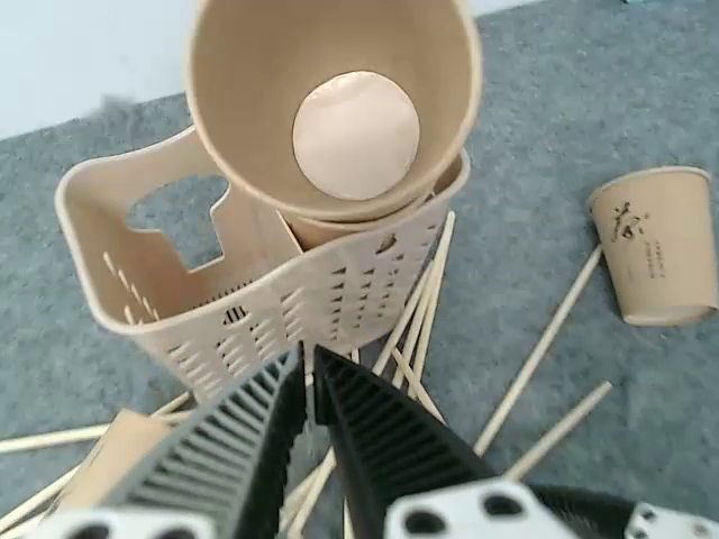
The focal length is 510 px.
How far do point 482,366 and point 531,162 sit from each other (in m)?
0.171

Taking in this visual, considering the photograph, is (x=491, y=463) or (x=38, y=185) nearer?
(x=491, y=463)

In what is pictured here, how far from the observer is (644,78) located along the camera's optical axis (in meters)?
0.436

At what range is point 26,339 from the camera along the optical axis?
0.321m

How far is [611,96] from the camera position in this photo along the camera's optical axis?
0.425 meters

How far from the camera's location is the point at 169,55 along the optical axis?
1.356ft

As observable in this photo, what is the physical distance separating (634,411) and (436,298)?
13.9 centimetres

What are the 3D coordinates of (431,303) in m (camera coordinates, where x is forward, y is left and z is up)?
(0.337, -0.050, -0.022)

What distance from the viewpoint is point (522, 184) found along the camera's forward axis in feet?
1.263

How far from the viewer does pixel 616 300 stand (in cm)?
34.6

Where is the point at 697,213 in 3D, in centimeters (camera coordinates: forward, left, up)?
(31.4, -21.0, 3.5)

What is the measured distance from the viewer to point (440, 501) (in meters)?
0.074

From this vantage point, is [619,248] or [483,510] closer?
[483,510]

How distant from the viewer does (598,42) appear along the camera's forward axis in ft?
1.487

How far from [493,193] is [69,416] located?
31.9 centimetres

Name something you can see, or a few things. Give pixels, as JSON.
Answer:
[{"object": "basket wall", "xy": [226, 326]}]

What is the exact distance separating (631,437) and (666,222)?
0.135 metres
